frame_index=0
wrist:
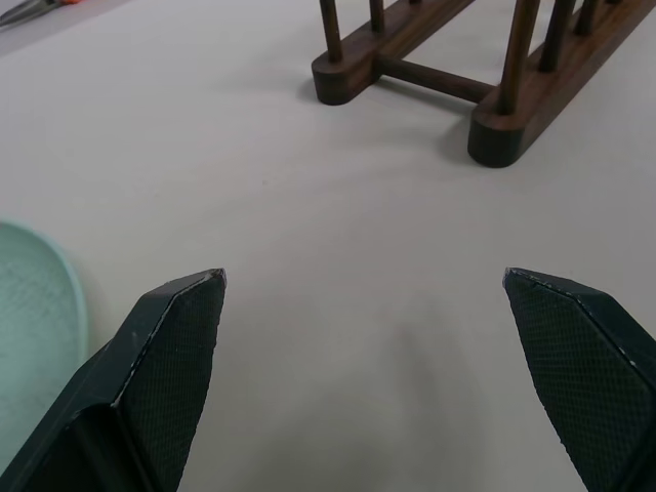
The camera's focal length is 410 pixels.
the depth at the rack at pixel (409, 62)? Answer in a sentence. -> The image puts the rack at pixel (409, 62) at a depth of 22 centimetres.
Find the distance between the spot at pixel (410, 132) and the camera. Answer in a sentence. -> The depth of the spot at pixel (410, 132) is 20 centimetres.
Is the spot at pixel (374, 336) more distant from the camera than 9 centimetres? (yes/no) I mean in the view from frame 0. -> Yes.
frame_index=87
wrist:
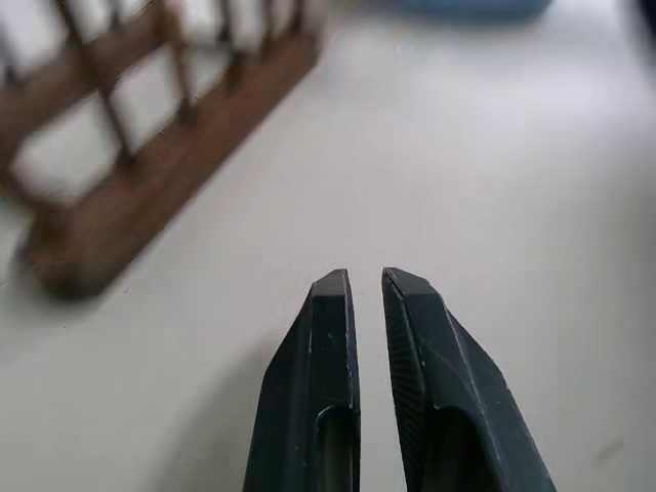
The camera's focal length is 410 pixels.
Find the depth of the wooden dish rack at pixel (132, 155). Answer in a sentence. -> The wooden dish rack at pixel (132, 155) appears at a camera distance of 15 centimetres.
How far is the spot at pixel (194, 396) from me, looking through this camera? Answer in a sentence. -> The camera is separated from the spot at pixel (194, 396) by 11 centimetres.
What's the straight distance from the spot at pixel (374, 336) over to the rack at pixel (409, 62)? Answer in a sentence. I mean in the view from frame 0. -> Measured point to point, the spot at pixel (374, 336) and the rack at pixel (409, 62) are 16 centimetres apart.
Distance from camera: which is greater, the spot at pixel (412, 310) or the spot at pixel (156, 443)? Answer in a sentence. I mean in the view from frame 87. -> Of the spot at pixel (412, 310) and the spot at pixel (156, 443), the more distant from the viewpoint is the spot at pixel (156, 443).
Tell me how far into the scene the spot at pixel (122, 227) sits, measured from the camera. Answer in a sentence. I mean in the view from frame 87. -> Measured from the camera, the spot at pixel (122, 227) is 14 centimetres away.
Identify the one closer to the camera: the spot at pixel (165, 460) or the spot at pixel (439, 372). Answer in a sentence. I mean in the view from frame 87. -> Of the spot at pixel (439, 372) and the spot at pixel (165, 460), the one nearer the lens is the spot at pixel (439, 372).
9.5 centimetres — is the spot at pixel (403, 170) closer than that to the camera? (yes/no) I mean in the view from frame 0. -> No.
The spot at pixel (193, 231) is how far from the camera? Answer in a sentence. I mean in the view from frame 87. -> Along the camera's viewing axis, the spot at pixel (193, 231) is 16 centimetres out.
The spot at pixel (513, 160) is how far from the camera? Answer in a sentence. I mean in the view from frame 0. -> Looking through the camera, the spot at pixel (513, 160) is about 18 centimetres away.
